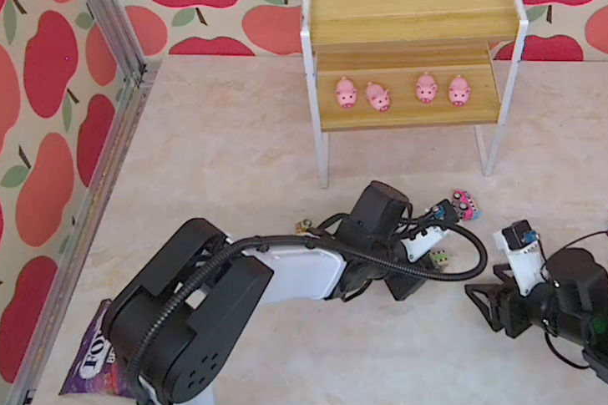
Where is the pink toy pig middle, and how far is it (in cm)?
(378, 98), 93.6 cm
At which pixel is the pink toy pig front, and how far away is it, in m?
(458, 89), 0.950 m
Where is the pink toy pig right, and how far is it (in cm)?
(346, 93), 94.3 cm
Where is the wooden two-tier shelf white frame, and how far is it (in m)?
(395, 38), 0.802 m
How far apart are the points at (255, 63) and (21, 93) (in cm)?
43.8
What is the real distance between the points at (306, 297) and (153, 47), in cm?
77.3
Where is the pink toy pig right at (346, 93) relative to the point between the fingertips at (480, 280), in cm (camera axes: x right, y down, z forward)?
-20.2, -27.9, 3.6
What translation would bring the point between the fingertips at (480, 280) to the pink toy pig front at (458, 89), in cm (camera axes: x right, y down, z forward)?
-2.8, -28.6, 4.3
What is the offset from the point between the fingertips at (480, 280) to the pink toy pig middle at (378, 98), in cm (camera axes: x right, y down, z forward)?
-15.2, -27.3, 2.8
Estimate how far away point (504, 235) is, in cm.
81.6
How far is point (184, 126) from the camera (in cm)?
114.8
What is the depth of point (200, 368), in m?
0.487
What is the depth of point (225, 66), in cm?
123.6
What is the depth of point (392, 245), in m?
0.835
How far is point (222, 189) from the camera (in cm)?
106.3
